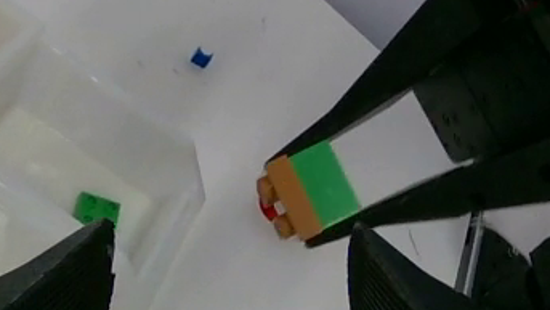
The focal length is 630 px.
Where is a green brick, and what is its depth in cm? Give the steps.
Location: (324, 180)
Endpoints: (308, 147), (342, 218)
Apparent span = sqrt((342 - 308)^2 + (218 - 147)^2) = 79 px
Actual span ≈ 3.1 cm
Depth = focal length * actual span / apparent span = 630 * 3.1 / 79 = 24.7 cm
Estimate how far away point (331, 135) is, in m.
0.254
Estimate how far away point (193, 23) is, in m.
0.646
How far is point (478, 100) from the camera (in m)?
0.242
